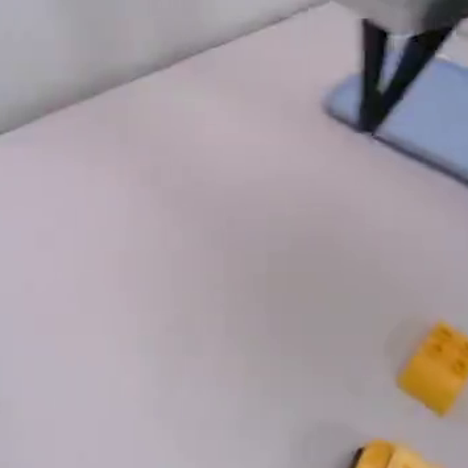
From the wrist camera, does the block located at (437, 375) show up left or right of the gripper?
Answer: I'd say right.
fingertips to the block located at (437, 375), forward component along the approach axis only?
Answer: 15.8 centimetres.
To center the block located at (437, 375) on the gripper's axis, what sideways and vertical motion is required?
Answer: It's 12.1 centimetres right and 16.2 centimetres down.
